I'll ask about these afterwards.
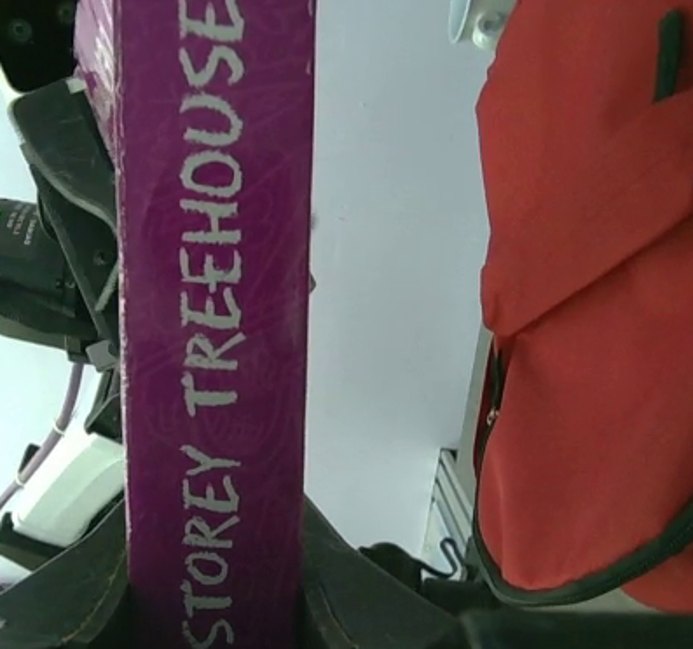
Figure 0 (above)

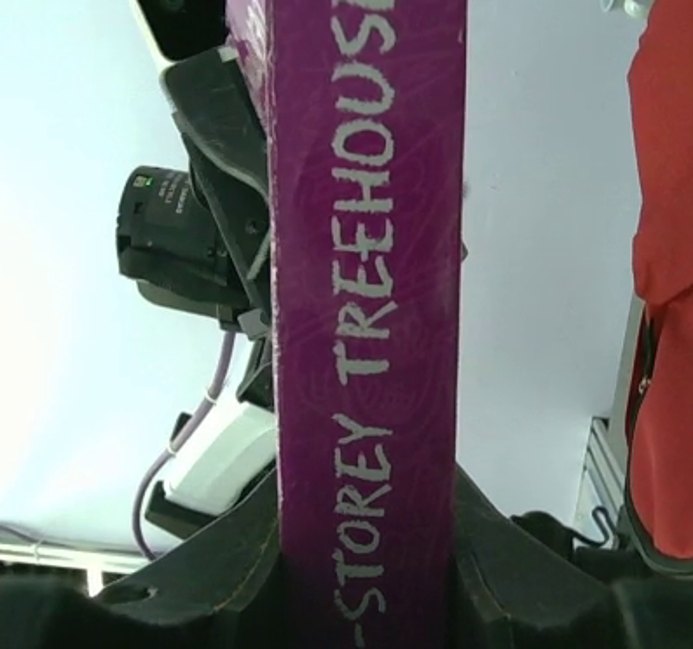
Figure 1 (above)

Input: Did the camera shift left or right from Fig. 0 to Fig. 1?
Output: Left.
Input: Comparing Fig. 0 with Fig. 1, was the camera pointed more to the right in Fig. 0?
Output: Yes.
